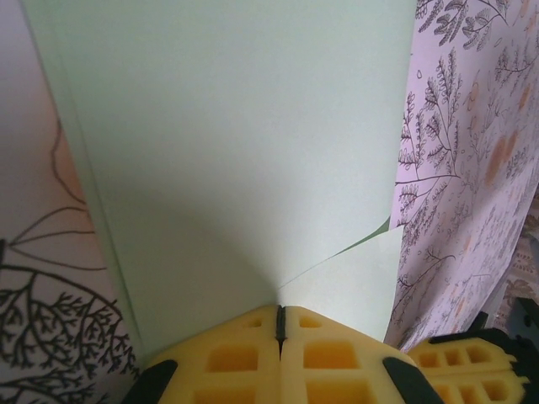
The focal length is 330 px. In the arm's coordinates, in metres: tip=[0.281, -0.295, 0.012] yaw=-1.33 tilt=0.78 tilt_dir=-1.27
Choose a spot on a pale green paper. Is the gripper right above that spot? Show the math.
Pale green paper: pixel (232, 126)
Spot straight below the gripper: (273, 319)
Gap right in the picture: about -0.011 m
Gap up in the picture: about 0.057 m
Picture right, in the arm's axes = (cos(yaw), sin(yaw)) = (cos(-1.33), sin(-1.33)) = (0.238, -0.971)
Picture up, in the arm's axes = (-sin(yaw), cos(yaw)) = (0.971, 0.238)
Move = gap right * picture right + gap up * picture up = -0.011 * (0.238, -0.971) + 0.057 * (0.971, 0.238) = (0.053, 0.024) m
Target = tip + move = (0.281, -0.295) + (0.053, 0.024) = (0.334, -0.271) m
Length of the move = sqrt(0.053^2 + 0.024^2) = 0.058 m
Lined up (within 0.02 m)? 0.058 >= 0.02, so no
